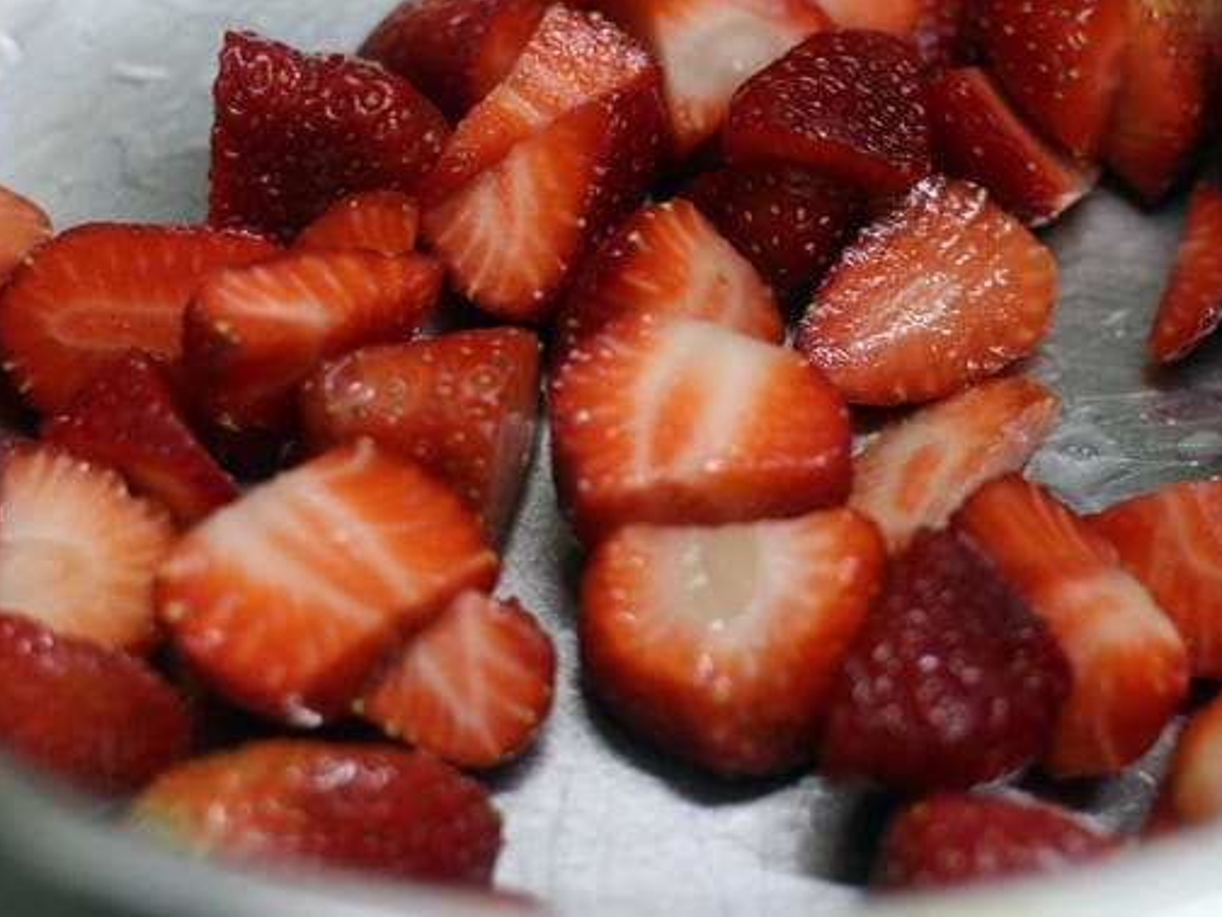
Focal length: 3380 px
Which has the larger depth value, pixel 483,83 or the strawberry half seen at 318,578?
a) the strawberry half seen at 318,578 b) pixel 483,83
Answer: b) pixel 483,83
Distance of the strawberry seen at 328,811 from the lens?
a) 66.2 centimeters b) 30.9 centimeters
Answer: b) 30.9 centimeters
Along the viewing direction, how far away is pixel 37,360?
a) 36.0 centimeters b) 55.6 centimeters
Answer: a) 36.0 centimeters
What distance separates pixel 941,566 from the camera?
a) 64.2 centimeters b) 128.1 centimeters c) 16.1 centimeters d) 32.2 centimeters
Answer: d) 32.2 centimeters
